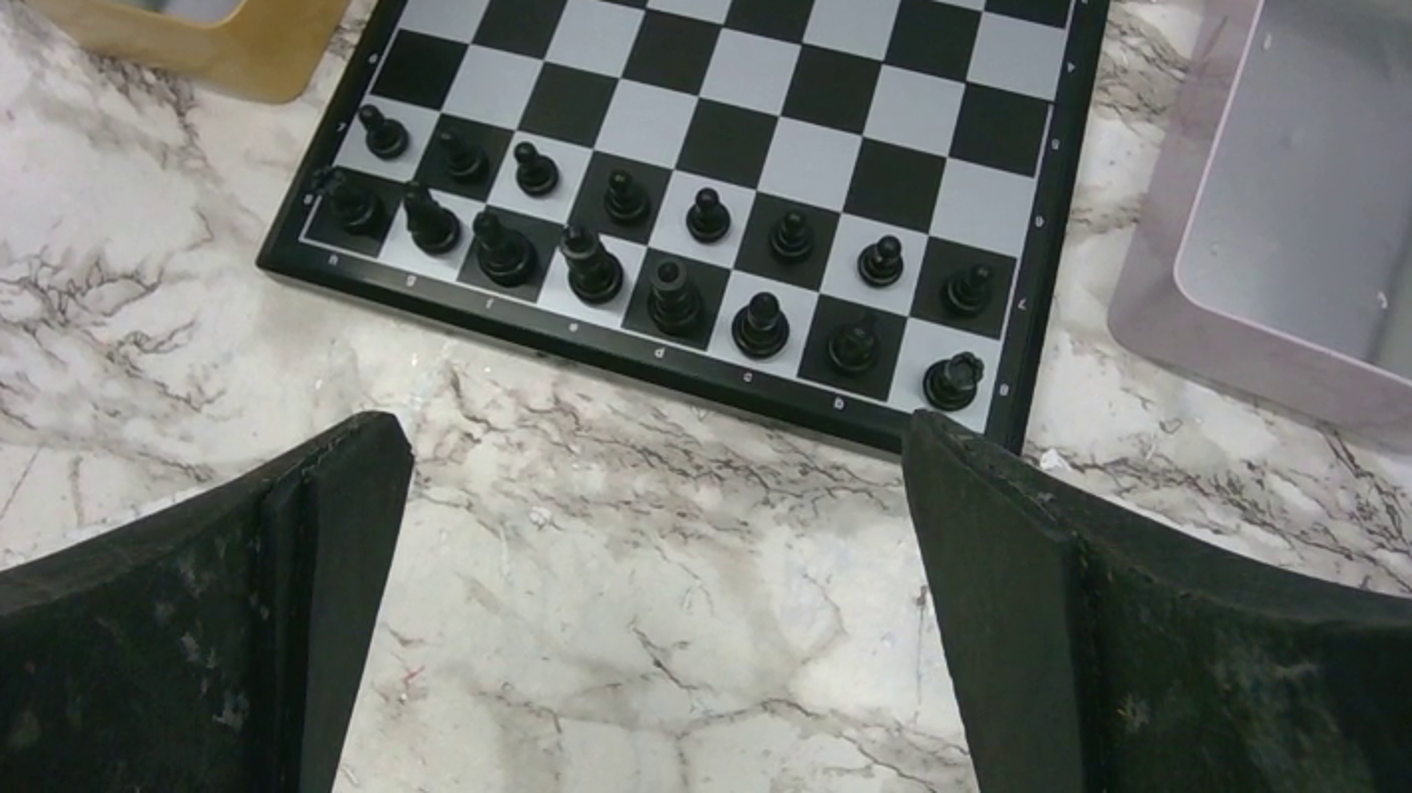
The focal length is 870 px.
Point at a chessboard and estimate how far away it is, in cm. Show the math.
Location: (691, 161)
Edges: (371, 19), (1077, 158)
Apparent size = √((1077 - 371)² + (158 - 19)²) = 720 px
Real size ≈ 28.0 cm
Depth = focal length × real size / apparent size = 870 × 28.0 / 720 = 33.8 cm
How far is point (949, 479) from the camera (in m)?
0.12
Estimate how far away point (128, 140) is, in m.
0.36
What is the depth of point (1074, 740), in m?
0.09
